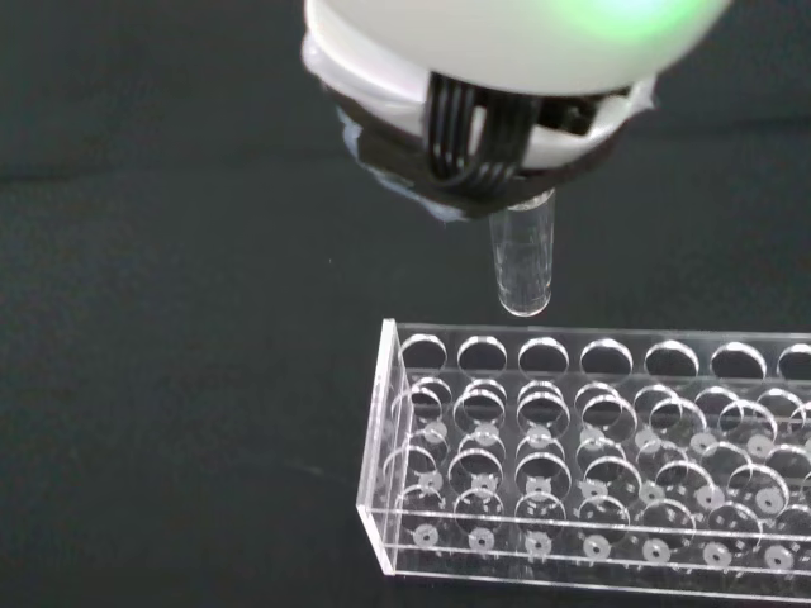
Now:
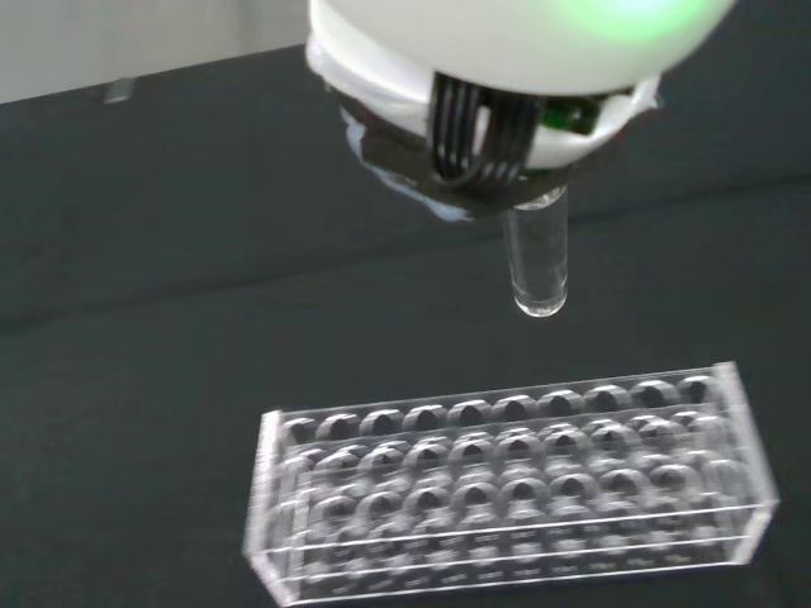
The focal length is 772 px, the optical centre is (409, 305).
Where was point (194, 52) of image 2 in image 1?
out of view
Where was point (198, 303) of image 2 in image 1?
[281, 175]
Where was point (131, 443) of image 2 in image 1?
[186, 338]
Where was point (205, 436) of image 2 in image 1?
[280, 341]
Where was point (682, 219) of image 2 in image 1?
out of view
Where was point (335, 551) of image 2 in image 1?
[447, 518]
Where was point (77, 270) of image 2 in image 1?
[136, 119]
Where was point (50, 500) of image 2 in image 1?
[79, 395]
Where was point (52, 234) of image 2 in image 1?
[110, 73]
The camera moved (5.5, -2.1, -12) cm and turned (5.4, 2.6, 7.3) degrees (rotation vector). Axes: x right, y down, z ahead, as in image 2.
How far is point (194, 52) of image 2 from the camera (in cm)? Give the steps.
Match in image 1: out of view, so can't triangulate
Depth by eye ~ 82.0 cm
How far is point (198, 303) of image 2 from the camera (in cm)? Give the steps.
Match in image 1: (281, 175)
Lens distortion: small
Without the rotation = (281, 175) rotated by (-5.4, -2.6, -7.3) degrees = (235, 267)
Shift in x = 235 - 198 = 37 px
Pixels from centre = 235 - 409 = -174 px
Depth = (focal length * move right - pixels from centre * move ahead) / shift = (772 * 5.5 - (-174) * (-12)) / 37 = (4246 - 2088) / 37 = 2158 / 37 = 58.3 cm
